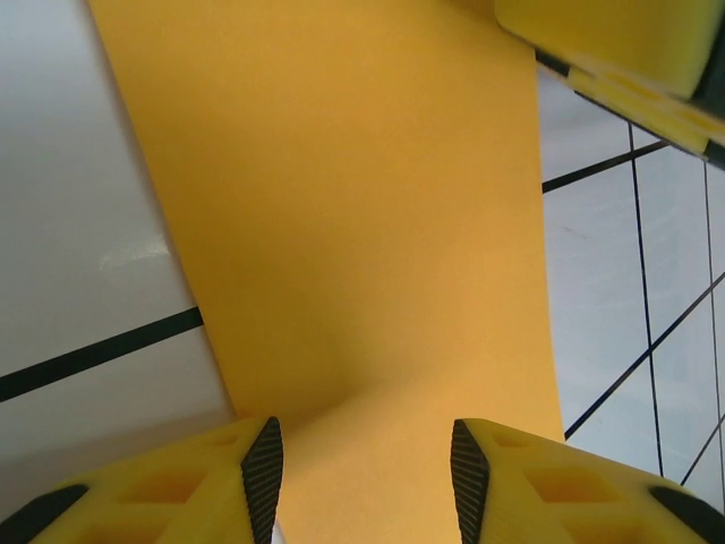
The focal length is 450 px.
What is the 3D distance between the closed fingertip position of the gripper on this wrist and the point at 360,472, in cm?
3.0

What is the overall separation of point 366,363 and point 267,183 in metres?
0.052

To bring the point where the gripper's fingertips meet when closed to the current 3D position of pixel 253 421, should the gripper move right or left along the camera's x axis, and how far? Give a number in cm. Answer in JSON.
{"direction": "left", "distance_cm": 2.2}

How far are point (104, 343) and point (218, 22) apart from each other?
0.067m

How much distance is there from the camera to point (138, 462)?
0.070 metres

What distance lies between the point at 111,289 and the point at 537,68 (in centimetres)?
15.3

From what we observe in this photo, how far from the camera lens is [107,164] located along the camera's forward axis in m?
0.079

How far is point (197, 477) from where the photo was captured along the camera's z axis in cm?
6.9

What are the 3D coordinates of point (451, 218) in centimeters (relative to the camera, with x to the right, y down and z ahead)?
(2.7, -1.7, 13.4)

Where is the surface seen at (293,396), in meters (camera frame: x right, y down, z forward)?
(-0.015, 0.028, 0.104)

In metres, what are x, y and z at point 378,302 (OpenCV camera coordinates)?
(0.005, 0.007, 0.119)

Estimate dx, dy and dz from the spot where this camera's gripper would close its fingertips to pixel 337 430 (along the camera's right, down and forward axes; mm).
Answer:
(-7, 5, 19)

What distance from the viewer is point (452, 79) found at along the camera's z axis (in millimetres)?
132

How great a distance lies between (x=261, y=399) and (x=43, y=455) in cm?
4.0

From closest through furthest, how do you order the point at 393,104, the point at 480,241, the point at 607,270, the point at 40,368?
the point at 40,368 < the point at 393,104 < the point at 480,241 < the point at 607,270

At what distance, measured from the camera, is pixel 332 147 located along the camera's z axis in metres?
0.108

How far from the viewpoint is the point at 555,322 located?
0.567 feet

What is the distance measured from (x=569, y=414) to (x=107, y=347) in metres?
0.172

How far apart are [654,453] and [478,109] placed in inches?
8.48

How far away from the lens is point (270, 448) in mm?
86

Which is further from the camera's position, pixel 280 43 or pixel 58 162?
pixel 280 43

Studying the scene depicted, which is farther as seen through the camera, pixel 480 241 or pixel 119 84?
pixel 480 241

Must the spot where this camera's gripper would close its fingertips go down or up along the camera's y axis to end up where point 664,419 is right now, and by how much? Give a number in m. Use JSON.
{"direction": "down", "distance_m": 0.046}

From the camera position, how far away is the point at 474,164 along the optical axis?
0.457 feet

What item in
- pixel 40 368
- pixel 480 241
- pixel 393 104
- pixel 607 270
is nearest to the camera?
pixel 40 368

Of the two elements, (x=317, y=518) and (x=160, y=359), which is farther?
(x=317, y=518)

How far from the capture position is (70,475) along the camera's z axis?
0.257 ft
